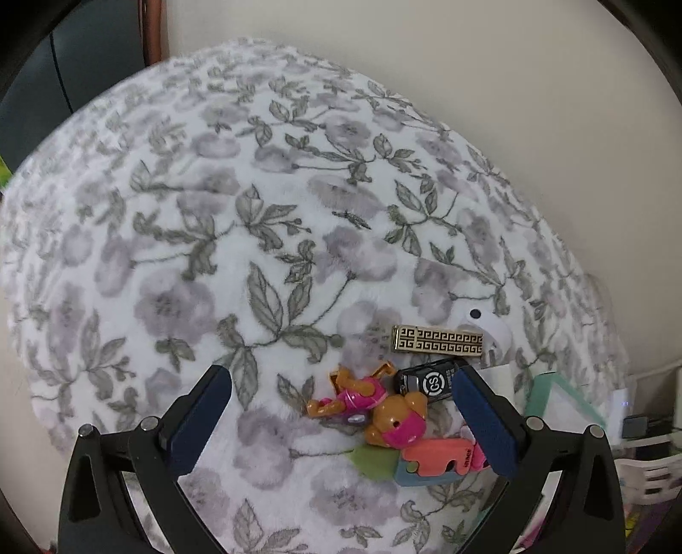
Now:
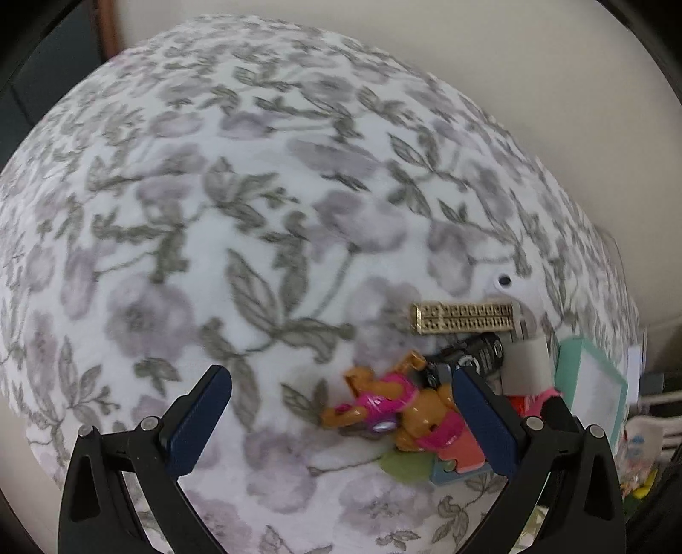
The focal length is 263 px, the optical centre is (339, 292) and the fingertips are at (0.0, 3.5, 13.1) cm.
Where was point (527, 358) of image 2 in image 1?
[490, 381]
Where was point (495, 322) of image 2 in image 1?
[464, 349]
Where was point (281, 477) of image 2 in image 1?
[265, 455]
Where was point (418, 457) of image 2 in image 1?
[384, 454]
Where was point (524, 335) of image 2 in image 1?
[492, 363]
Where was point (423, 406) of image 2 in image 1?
[390, 406]
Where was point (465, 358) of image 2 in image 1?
[432, 374]
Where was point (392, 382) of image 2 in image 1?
[367, 382]
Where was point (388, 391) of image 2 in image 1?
[363, 390]
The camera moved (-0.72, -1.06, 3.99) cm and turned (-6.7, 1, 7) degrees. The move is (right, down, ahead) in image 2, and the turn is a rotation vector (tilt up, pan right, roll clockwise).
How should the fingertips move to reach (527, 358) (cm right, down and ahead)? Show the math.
Same point in image 1: (490, 381)
Lens distortion: too large to triangulate
Depth ≈ 15.0 cm
Right of the camera ≈ 13.5 cm
Down from the camera ≈ 4.7 cm
From the fingertips = (right, down, depth) - fingertips = (13.5, 4.7, 15.0) - (0.0, 3.5, 13.1) = (13.5, 1.2, 1.9) cm
Would the fingertips close on that exact spot? no
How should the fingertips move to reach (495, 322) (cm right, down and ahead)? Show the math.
Same point in image 1: (464, 349)
Lens distortion: too large to triangulate
Depth ≈ 16.3 cm
Right of the camera ≈ 11.1 cm
Down from the camera ≈ 2.1 cm
From the fingertips = (right, down, depth) - fingertips = (11.1, 2.1, 16.3) - (0.0, 3.5, 13.1) = (11.1, -1.4, 3.2) cm
Would the fingertips close on that exact spot? no
